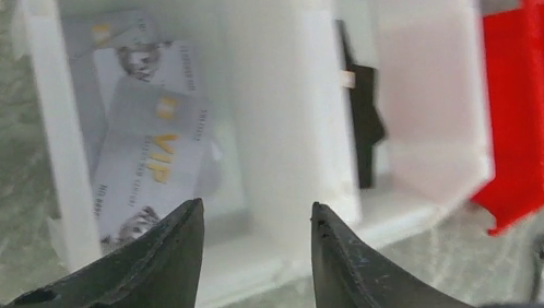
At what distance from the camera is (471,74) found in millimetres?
280

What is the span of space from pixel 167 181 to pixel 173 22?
0.287 feet

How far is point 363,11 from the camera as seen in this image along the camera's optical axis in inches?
12.95

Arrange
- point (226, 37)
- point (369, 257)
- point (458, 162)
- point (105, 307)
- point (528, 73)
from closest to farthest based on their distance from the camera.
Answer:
point (105, 307) → point (369, 257) → point (226, 37) → point (458, 162) → point (528, 73)

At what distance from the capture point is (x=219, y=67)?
0.900 ft

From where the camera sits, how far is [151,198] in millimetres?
252

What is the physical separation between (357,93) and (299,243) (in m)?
0.128

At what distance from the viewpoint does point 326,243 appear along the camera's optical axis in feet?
0.353

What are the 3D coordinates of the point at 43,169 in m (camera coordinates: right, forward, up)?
(-0.112, 0.231, -0.008)

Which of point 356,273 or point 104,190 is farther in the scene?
point 104,190

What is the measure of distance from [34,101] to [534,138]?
0.315m

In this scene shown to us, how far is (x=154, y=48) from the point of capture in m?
0.252

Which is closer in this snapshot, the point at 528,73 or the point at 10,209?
the point at 10,209

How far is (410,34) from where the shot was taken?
1.017ft

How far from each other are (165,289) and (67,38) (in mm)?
180

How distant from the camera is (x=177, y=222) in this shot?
0.120 meters

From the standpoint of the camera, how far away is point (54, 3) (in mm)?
162

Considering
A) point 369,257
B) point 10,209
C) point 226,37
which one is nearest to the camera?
point 369,257

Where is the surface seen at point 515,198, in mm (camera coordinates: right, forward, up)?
(183, 351, -33)

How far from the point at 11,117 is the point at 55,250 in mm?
67

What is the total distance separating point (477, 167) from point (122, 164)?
0.208 meters

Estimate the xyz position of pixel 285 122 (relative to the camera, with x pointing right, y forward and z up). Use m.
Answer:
(0.007, 0.236, 0.016)
